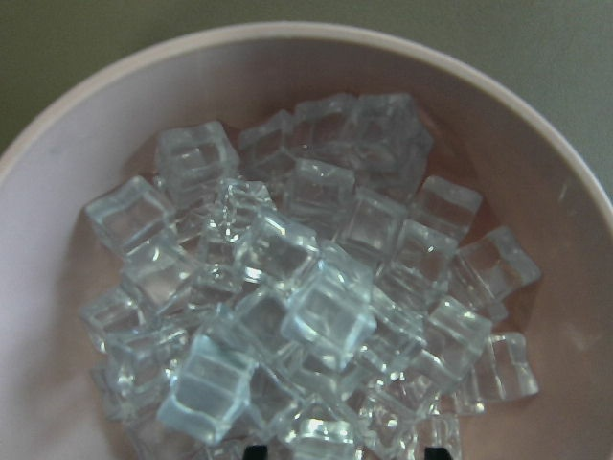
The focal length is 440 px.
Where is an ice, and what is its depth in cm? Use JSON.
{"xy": [130, 215], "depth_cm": 16.3}
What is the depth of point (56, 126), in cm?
11.3
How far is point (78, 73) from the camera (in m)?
0.20
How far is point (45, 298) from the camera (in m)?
0.16
